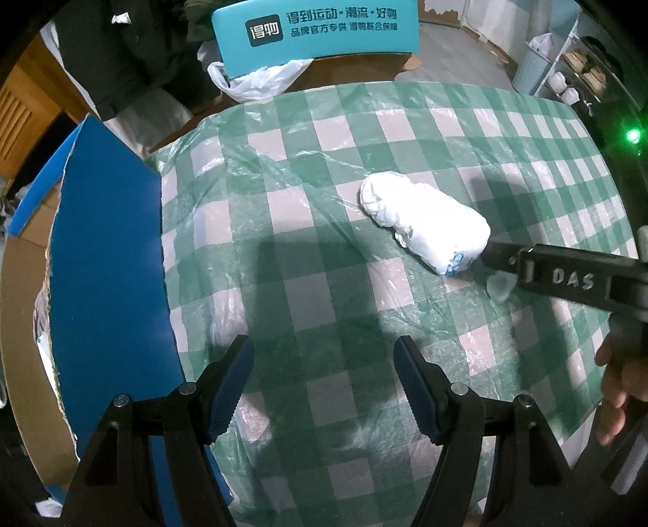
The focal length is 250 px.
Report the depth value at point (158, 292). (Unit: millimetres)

Its depth is about 163 millimetres.

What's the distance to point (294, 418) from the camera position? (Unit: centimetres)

14.4 centimetres, roughly.

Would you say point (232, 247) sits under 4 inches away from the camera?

no

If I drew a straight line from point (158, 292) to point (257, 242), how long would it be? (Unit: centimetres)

Straight line: 9.0 centimetres.

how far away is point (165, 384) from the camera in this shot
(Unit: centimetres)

Roughly 13.2 centimetres.

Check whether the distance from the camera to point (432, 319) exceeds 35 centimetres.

no

